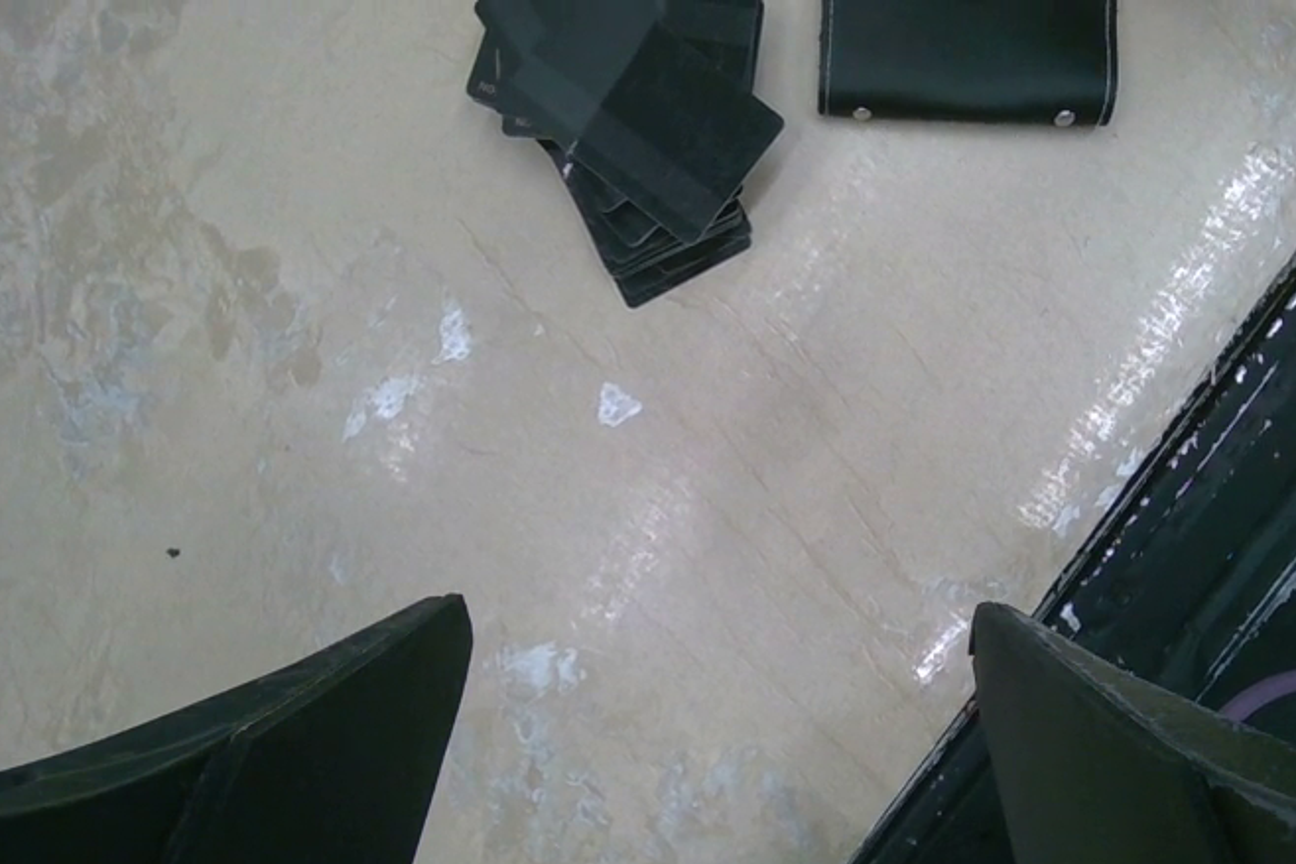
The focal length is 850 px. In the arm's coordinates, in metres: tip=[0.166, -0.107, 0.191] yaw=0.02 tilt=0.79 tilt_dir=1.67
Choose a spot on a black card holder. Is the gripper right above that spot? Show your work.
Black card holder: pixel (977, 60)
Going straight down, the gripper lands at: (775, 517)
Error right in the picture ≈ 0.072 m
Error up in the picture ≈ 0.167 m
Picture right, in the arm's axes = (cos(yaw), sin(yaw)) = (cos(0.02), sin(0.02)) = (1.000, 0.020)
Picture up, in the arm's axes = (-sin(yaw), cos(yaw)) = (-0.020, 1.000)
Move = error right × picture right + error up × picture up = 0.072 × (1.000, 0.020) + 0.167 × (-0.020, 1.000) = (0.069, 0.168) m
New position = tip + move = (0.166, -0.107) + (0.069, 0.168) = (0.235, 0.061) m
Distance to move = √(0.069² + 0.168²) = 0.182 m
Lined up (within 0.02 m)? 0.182 ≥ 0.02, so no
